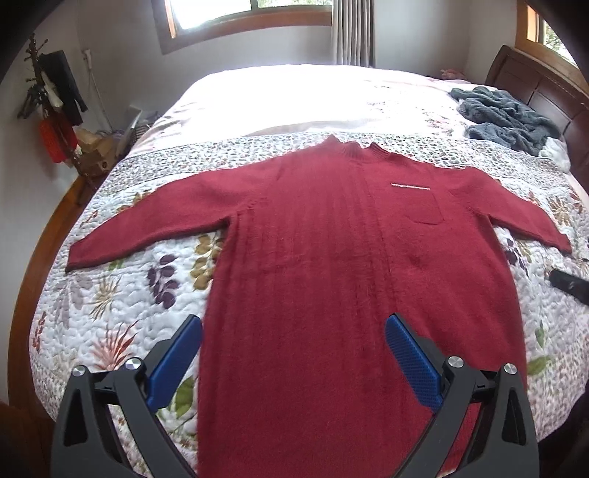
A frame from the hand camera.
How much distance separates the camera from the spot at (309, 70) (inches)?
36.7in.
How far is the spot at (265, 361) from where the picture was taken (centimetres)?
22.2cm.
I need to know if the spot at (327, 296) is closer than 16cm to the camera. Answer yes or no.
No.
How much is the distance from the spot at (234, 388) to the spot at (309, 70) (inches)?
52.9in.
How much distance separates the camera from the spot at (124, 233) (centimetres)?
34.1cm.
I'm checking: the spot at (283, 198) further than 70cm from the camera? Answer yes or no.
No.
